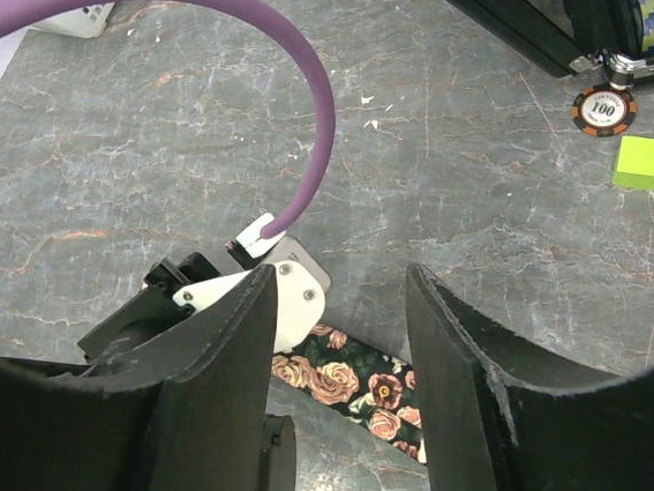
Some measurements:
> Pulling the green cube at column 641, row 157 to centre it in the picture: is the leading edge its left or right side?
left
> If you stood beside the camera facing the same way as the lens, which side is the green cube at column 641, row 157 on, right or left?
right
